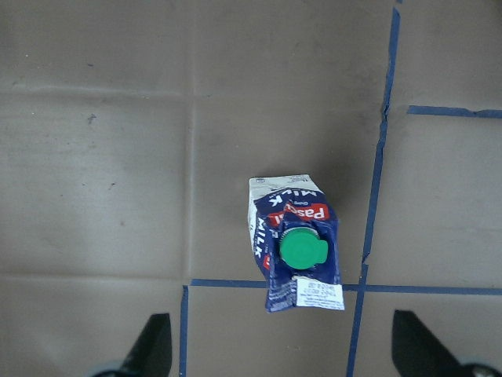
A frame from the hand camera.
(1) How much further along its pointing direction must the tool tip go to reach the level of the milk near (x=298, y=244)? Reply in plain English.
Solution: 0.12 metres forward.
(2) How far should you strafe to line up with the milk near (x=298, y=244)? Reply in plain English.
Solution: Close to 0.02 metres to the right.
